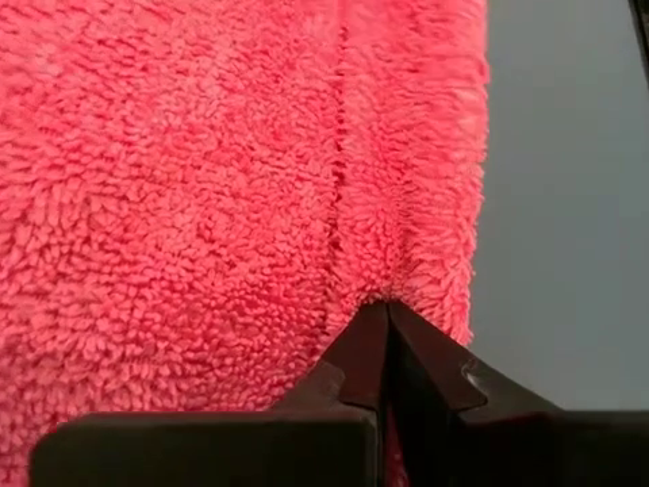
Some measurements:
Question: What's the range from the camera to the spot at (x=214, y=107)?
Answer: 11.8 centimetres, roughly.

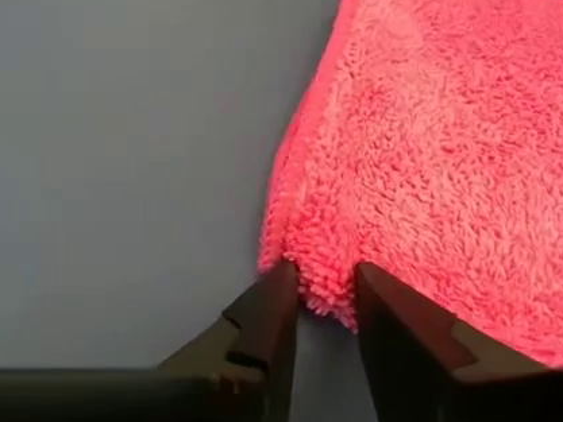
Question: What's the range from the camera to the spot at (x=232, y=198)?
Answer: 12.9 centimetres, roughly.

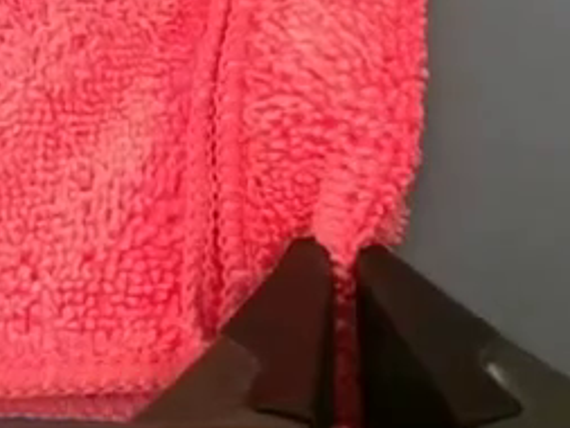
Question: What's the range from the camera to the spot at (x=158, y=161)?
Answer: 12.1 centimetres, roughly.

